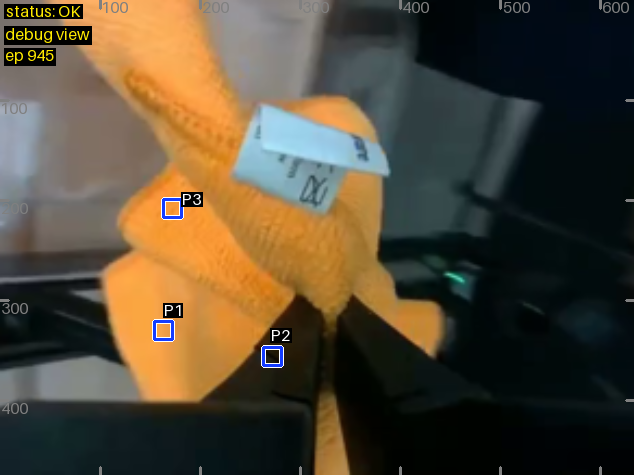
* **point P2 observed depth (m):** 0.07
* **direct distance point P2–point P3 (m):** 0.06
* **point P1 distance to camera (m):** 0.13
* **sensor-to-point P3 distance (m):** 0.12
